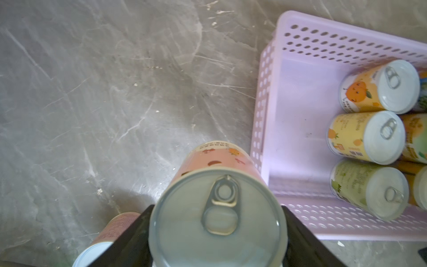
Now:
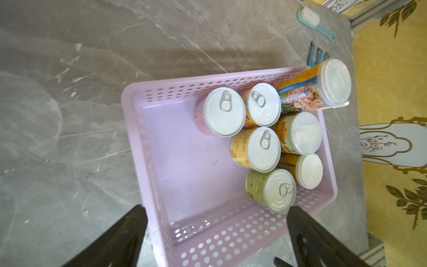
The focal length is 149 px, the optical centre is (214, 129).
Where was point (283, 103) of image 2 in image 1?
[423, 96]
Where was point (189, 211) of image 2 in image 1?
[269, 170]
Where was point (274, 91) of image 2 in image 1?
[414, 75]
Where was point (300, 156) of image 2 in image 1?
[425, 167]
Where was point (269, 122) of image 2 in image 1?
[397, 110]
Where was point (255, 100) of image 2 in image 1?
[388, 78]
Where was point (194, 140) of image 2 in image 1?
[296, 104]
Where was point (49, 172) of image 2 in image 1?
[180, 81]
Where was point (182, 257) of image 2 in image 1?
hidden
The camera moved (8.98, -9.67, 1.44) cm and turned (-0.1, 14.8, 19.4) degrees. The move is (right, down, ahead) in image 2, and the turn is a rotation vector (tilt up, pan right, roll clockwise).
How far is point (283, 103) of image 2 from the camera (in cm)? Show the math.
Match in image 1: (423, 96)
Lens distortion: small
Corrected for the turn = (423, 96) rotated by (0.1, -14.8, -19.4) degrees = (323, 57)
Parallax in y = 57 - 103 = -46 px
Pixels from centre = 57 - 129 = -72 px
Depth = (focal length * move down - pixels from centre * move ahead) / parallax = (149 * (-9.67) - (-72) * 1.44) / (-46) = (-1440.83 - (-103.68)) / (-46) = -1337.15 / (-46) = 29.1 cm
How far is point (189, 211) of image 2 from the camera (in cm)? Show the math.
Match in image 1: (269, 170)
Lens distortion: small, but non-square pixels can throw off triangulation
Estimated depth ≈ 26.8 cm
